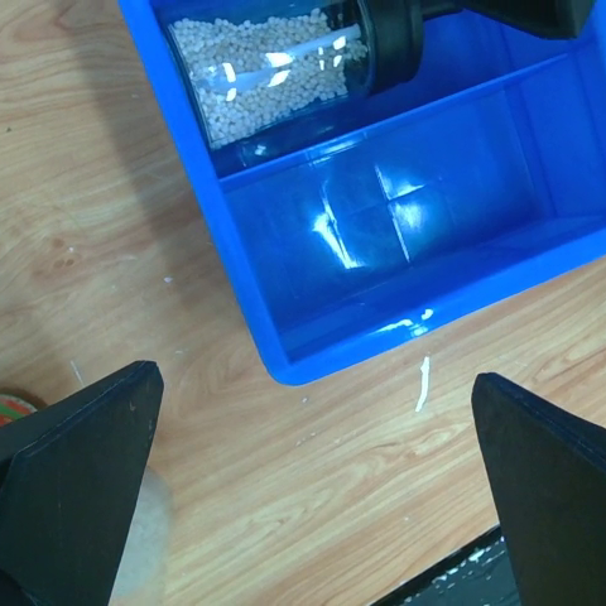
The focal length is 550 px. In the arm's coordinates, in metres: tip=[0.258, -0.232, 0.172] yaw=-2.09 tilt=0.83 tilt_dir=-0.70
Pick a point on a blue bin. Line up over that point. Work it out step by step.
Blue bin: at (479, 183)
Where the gripper would land: (280, 341)
Gap right in the image ≈ 0.125 m
Gap up in the image ≈ 0.083 m
Image right, in the arm's axes = (cos(yaw), sin(yaw)) = (cos(-2.09), sin(-2.09)) = (-0.496, -0.868)
Image up, in the arm's axes = (-sin(yaw), cos(yaw)) = (0.868, -0.496)
Move = gap right × image right + gap up × image up = 0.125 × (-0.496, -0.868) + 0.083 × (0.868, -0.496) = (0.010, -0.150) m
New position = tip + move = (0.258, -0.232) + (0.010, -0.150) = (0.268, -0.382) m
Distance to move = √(0.010² + (-0.150)²) = 0.150 m
Lined up already (within 0.02 m)? 0.150 ≥ 0.02, so no
